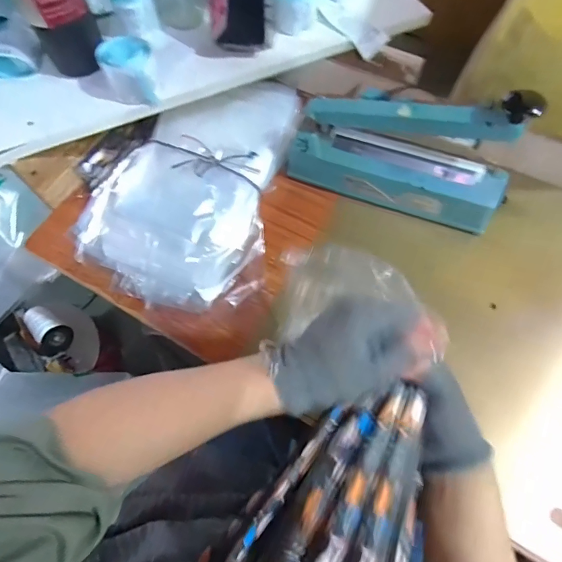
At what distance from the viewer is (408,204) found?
56.9 centimetres

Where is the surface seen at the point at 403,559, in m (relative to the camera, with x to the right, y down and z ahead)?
(0.091, 0.207, 0.287)

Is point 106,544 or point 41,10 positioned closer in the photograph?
point 106,544

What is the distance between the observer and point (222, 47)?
57.7cm

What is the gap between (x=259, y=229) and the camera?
22.01 inches

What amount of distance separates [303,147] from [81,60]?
341 millimetres

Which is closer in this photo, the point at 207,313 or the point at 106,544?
the point at 106,544

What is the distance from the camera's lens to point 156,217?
1.795 ft

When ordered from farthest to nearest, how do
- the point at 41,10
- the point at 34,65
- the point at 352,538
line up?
the point at 34,65
the point at 41,10
the point at 352,538

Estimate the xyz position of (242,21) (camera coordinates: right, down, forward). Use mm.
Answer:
(-54, -371, 553)

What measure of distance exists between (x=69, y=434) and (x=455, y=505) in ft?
0.970

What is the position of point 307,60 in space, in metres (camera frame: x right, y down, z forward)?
(0.040, -0.330, 0.578)

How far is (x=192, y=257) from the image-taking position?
52.7cm

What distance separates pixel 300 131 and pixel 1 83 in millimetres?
438

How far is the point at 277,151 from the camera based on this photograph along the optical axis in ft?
1.999

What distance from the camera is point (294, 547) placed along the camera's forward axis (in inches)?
10.81

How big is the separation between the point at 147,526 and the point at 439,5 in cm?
172.1

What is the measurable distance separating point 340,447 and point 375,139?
0.421m

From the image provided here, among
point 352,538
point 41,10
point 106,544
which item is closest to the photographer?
point 352,538

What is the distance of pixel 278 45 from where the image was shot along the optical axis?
578mm

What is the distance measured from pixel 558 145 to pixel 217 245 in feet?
1.673

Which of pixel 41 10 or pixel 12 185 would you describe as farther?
pixel 12 185

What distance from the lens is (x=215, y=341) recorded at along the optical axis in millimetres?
535
